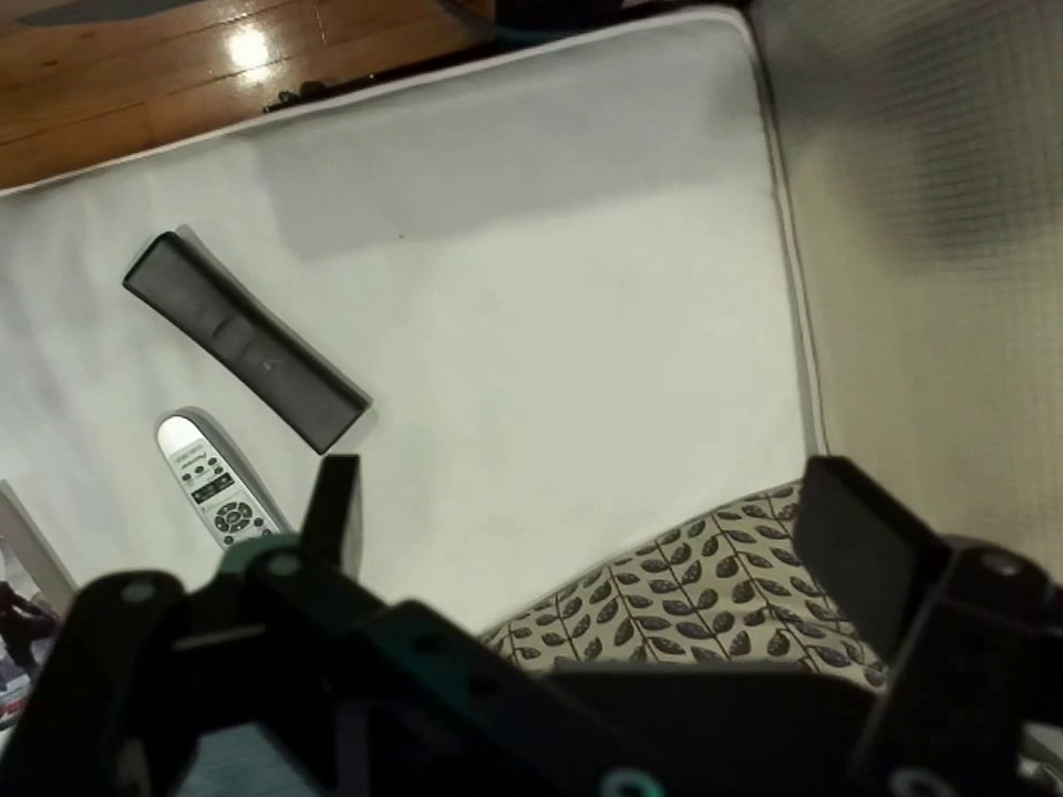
How long do you think the black remote bar is? A rough figure will do. Tell me briefly.
The actual length of the black remote bar is close to 0.19 m.
Is the black remote bar's width under 0.1 m?
Yes
